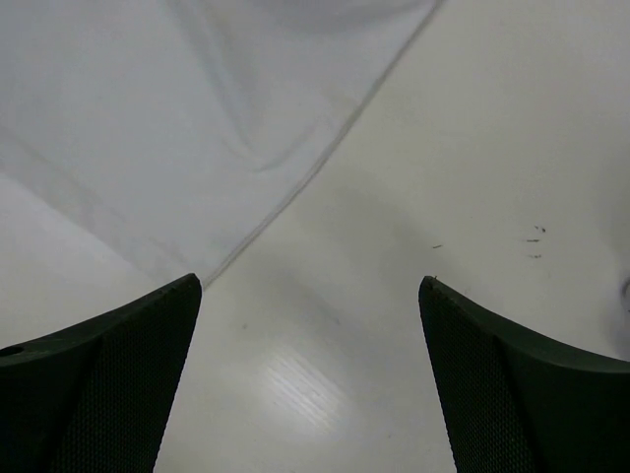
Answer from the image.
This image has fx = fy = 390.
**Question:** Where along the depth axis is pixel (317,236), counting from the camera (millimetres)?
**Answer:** Roughly 287 mm.

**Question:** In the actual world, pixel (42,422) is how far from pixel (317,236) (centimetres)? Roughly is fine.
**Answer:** About 23 cm, straight-line.

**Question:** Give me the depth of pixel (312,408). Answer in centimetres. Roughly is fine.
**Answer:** The camera is 32 cm from pixel (312,408).

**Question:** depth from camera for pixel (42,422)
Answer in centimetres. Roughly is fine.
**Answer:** I'd say 7 cm.

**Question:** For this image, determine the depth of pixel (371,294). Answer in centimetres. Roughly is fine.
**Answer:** It's 30 cm away.

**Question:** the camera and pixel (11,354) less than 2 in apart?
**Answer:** No

